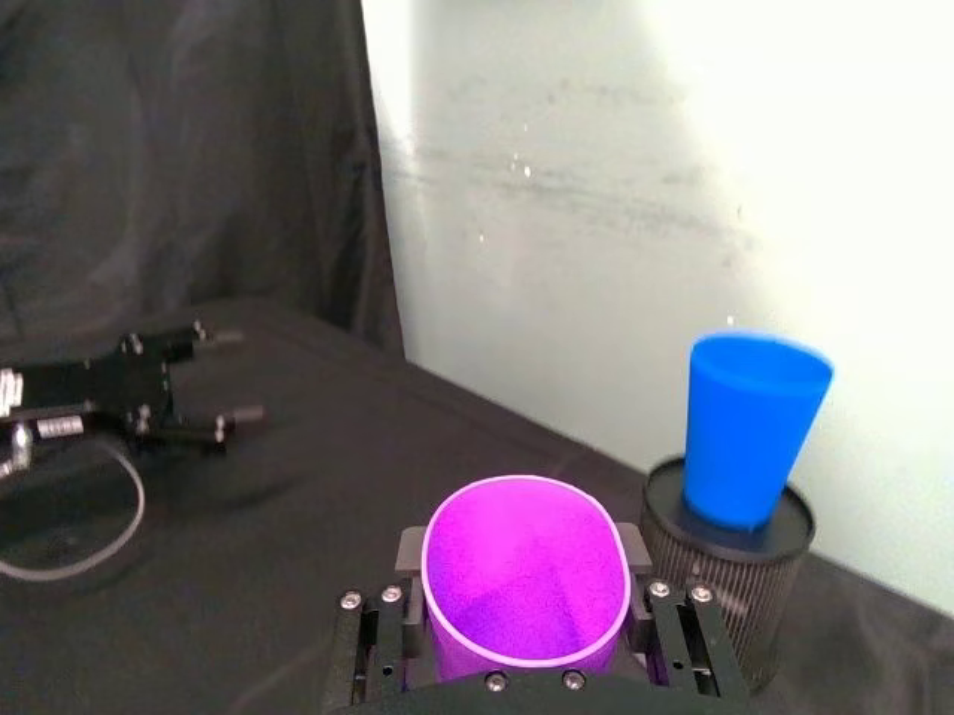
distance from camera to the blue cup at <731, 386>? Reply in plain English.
Looking through the camera, the blue cup at <731, 386> is about 25.5 cm away.
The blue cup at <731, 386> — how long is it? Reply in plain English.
Tip to tip, the blue cup at <731, 386> measures about 9.8 cm.
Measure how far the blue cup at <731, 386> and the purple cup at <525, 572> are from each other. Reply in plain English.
The direct distance between the blue cup at <731, 386> and the purple cup at <525, 572> works out to 13.9 cm.
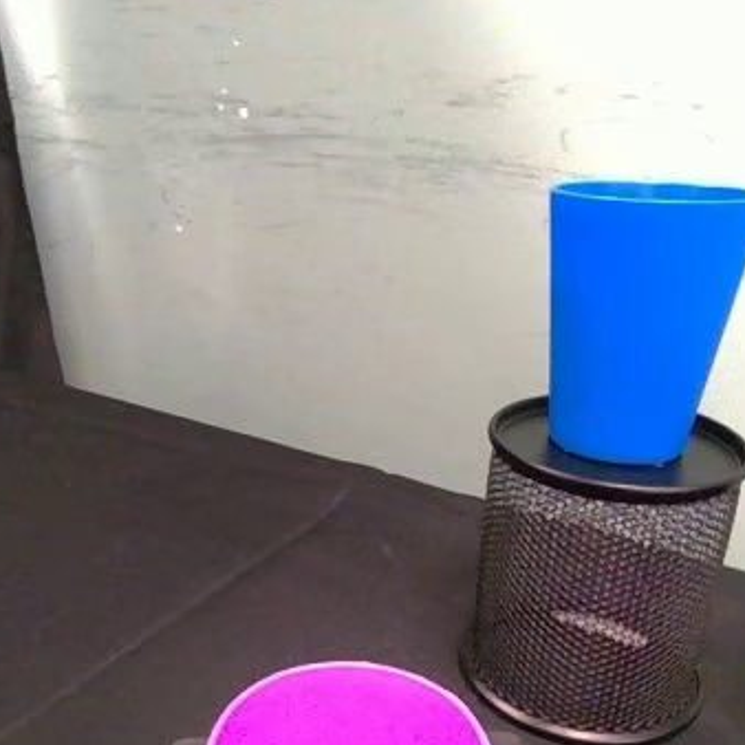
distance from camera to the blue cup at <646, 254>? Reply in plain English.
Looking through the camera, the blue cup at <646, 254> is about 24.5 cm away.
